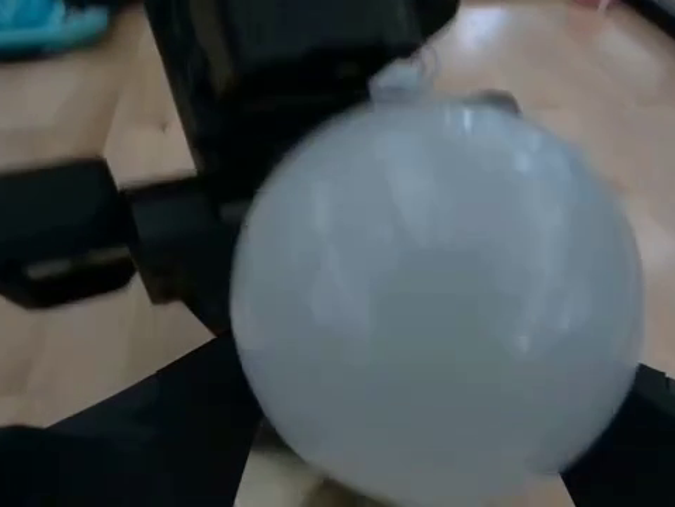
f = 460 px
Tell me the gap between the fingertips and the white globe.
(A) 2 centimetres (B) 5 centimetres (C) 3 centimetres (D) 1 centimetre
B
